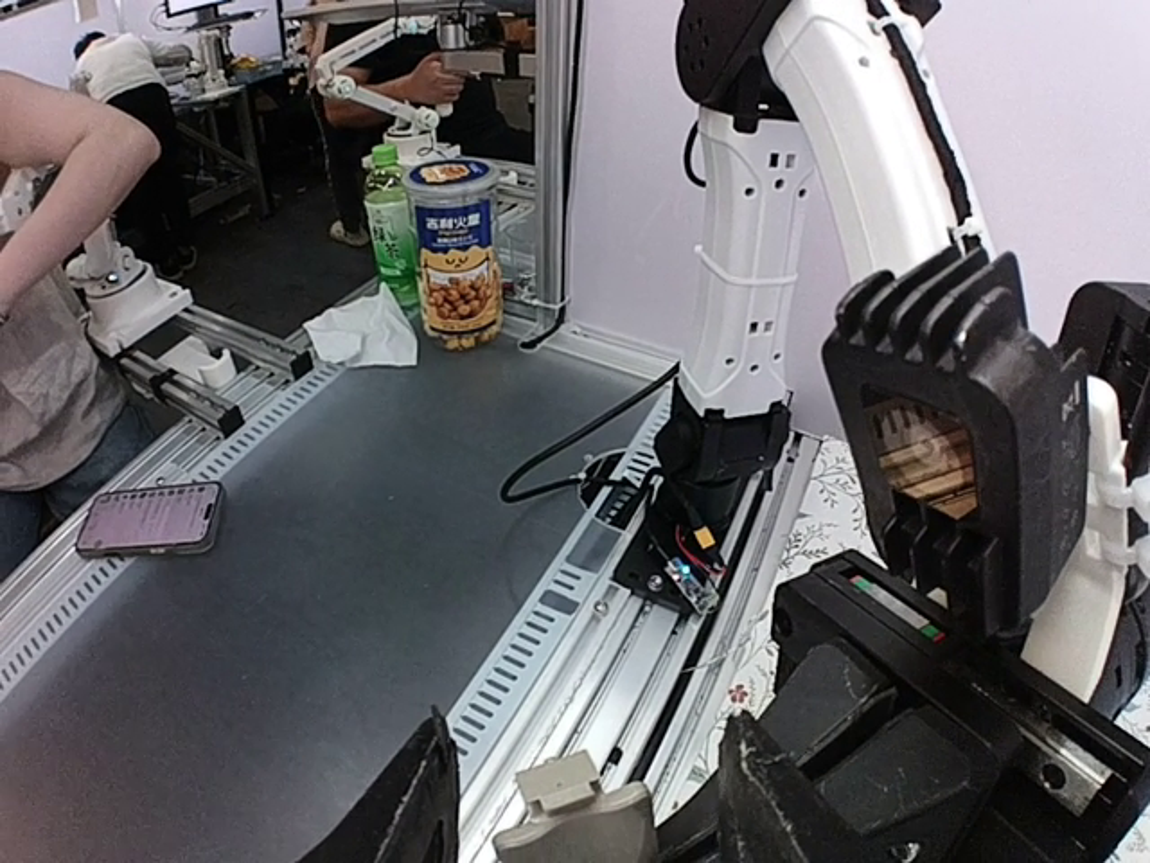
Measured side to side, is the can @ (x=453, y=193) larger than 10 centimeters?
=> no
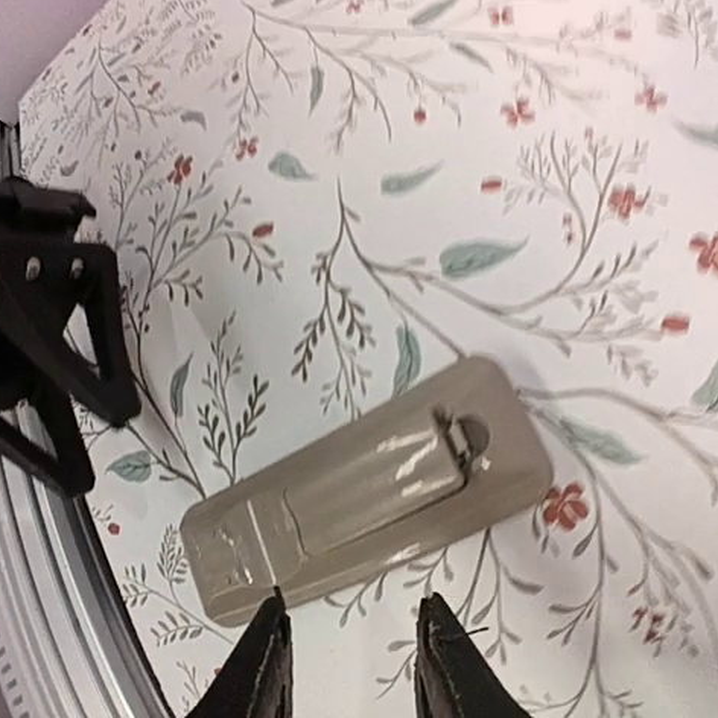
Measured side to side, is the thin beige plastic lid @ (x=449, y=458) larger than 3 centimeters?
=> yes
